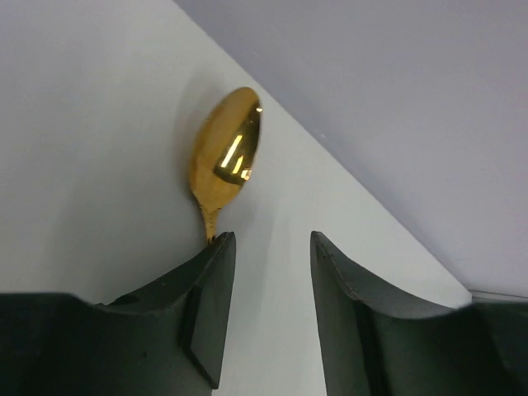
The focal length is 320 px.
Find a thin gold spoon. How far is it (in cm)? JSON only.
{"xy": [226, 142], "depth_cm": 12.7}
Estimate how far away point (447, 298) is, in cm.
44.6
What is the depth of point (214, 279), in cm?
9.8
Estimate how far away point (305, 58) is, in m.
0.164
